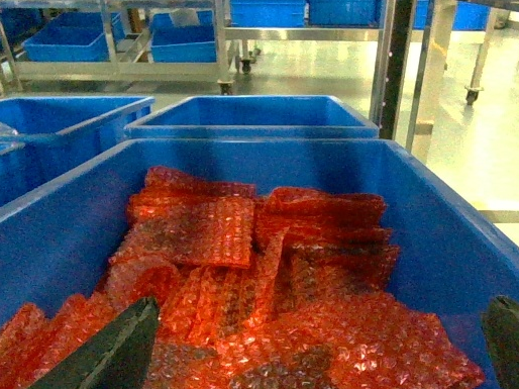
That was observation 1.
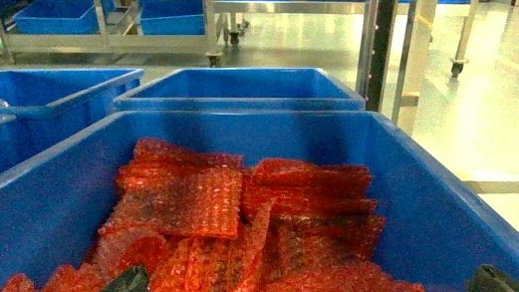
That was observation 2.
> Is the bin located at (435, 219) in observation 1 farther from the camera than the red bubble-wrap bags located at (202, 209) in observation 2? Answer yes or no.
No.
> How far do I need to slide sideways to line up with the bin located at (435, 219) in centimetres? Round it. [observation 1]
11 centimeters to the right.
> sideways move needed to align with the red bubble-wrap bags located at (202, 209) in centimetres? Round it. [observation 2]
8 centimeters to the left.
